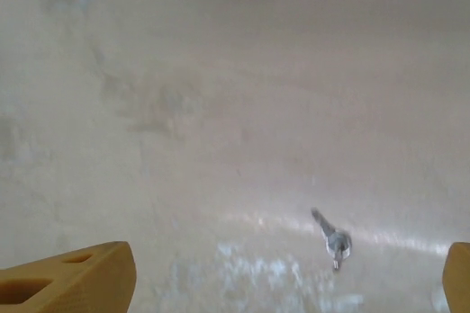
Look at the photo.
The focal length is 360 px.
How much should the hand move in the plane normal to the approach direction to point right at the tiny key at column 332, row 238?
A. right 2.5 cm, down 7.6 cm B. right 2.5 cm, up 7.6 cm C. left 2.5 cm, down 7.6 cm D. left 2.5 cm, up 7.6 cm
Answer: A. right 2.5 cm, down 7.6 cm
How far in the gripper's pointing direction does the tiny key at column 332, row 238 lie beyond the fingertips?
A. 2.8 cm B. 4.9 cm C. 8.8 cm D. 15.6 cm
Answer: C. 8.8 cm
